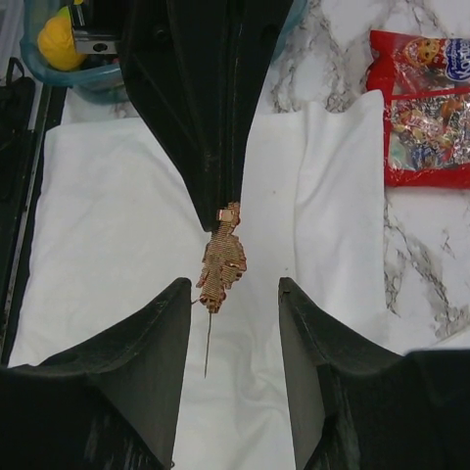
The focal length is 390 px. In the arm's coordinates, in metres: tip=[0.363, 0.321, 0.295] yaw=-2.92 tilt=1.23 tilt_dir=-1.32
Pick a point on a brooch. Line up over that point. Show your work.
Brooch: at (222, 258)
Spot straight below the gripper: (234, 288)
Error right in the image ≈ -0.004 m
Error up in the image ≈ 0.013 m
Image right, in the arm's axes = (cos(yaw), sin(yaw)) = (cos(-2.92), sin(-2.92)) = (-0.976, -0.220)
Image up, in the arm's axes = (-sin(yaw), cos(yaw)) = (0.220, -0.976)
Move = error right · image right + error up · image up = -0.004 · (-0.976, -0.220) + 0.013 · (0.220, -0.976) = (0.007, -0.012) m
Goal = tip + move = (0.363, 0.321) + (0.007, -0.012) = (0.370, 0.309) m
Distance to move = √(0.007² + (-0.012)²) = 0.014 m
Lined up before the move (within 0.02 m)? 0.014 < 0.02, so yes
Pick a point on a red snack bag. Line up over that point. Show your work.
Red snack bag: at (467, 109)
Spot straight below the gripper: (234, 288)
Error right in the image ≈ 0.232 m
Error up in the image ≈ 0.243 m
Image right, in the arm's axes = (cos(yaw), sin(yaw)) = (cos(-2.92), sin(-2.92)) = (-0.976, -0.220)
Image up, in the arm's axes = (-sin(yaw), cos(yaw)) = (0.220, -0.976)
Move = error right · image right + error up · image up = 0.232 · (-0.976, -0.220) + 0.243 · (0.220, -0.976) = (-0.173, -0.288) m
Goal = tip + move = (0.363, 0.321) + (-0.173, -0.288) = (0.190, 0.033) m
Distance to move = √((-0.173)² + (-0.288)²) = 0.336 m
Lined up before the move (within 0.02 m)? 0.336 ≥ 0.02, so no
